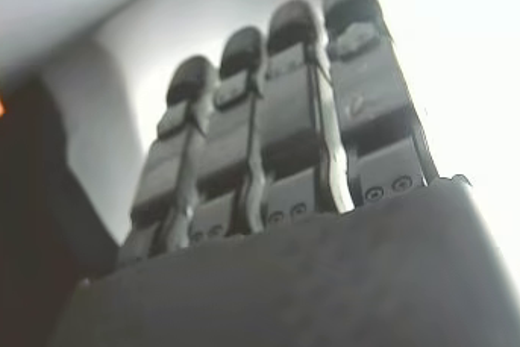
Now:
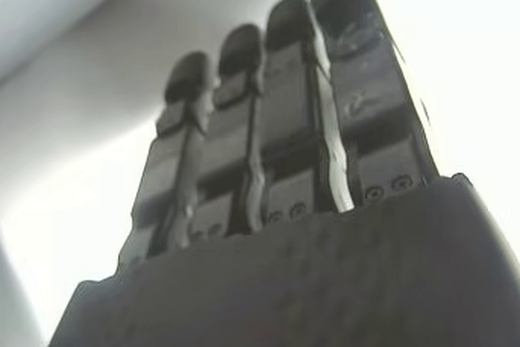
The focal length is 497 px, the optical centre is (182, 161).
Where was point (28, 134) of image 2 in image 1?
[183, 30]
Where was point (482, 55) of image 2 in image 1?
out of view
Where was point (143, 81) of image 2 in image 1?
out of view
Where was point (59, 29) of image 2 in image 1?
out of view
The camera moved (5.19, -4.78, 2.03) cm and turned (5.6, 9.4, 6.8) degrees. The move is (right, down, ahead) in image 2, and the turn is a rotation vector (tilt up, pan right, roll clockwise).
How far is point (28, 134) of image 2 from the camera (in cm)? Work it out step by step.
Same point in image 1: (183, 30)
Lens distortion: small
Without the rotation = (183, 30) rotated by (-5.6, -9.4, -6.8) degrees = (89, 85)
Parallax in x = 89 - 28 = 61 px
Pixels from centre = 89 - 182 = -93 px
Depth = (focal length * move right - pixels from centre * move ahead) / parallax = (497 * 5.19 - (-93) * 2.03) / 61 = (2579.43 - (-188.79)) / 61 = 2768.22 / 61 = 45.4 cm
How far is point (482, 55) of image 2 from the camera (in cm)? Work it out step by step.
Same point in image 1: out of view, so can't triangulate
Depth by eye: about 32.5 cm
